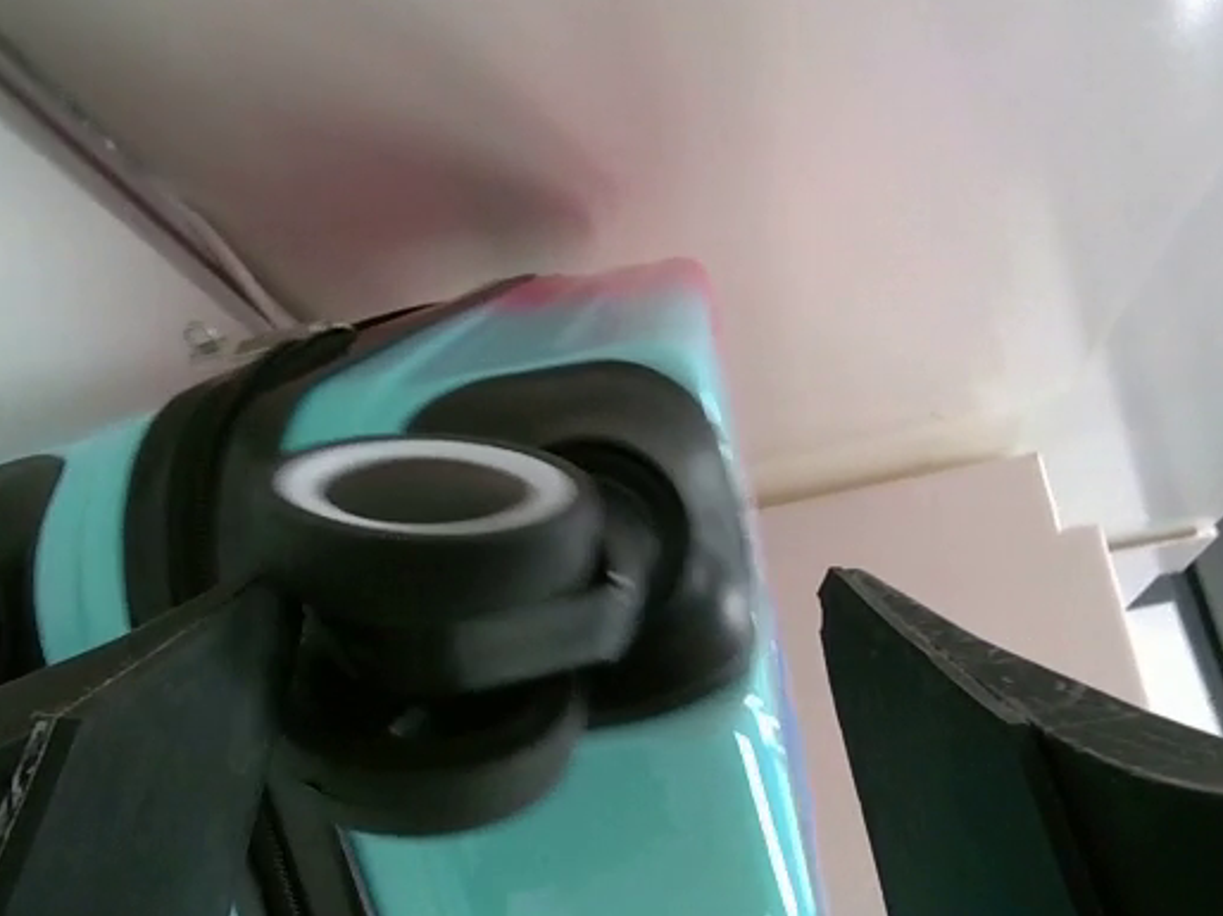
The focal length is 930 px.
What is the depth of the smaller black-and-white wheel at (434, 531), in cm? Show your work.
Physical span ~ 5.0 cm
Opposite edges: (262, 531), (600, 531)
Apparent span = 600 - 262 = 338 px
Depth = focal length * physical span / apparent span = 930 * 5.0 / 338 = 13.8 cm
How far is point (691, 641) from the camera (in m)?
0.196
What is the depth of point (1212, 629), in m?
3.528
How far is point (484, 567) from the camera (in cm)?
12.8
